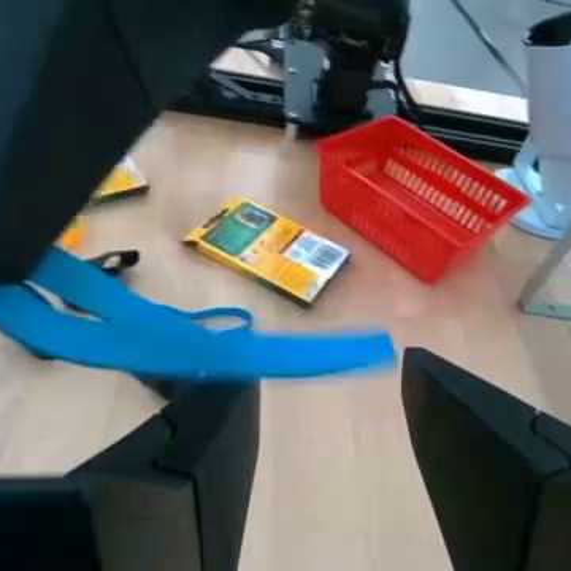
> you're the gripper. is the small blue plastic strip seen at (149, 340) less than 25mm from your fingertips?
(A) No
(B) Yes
(A) No
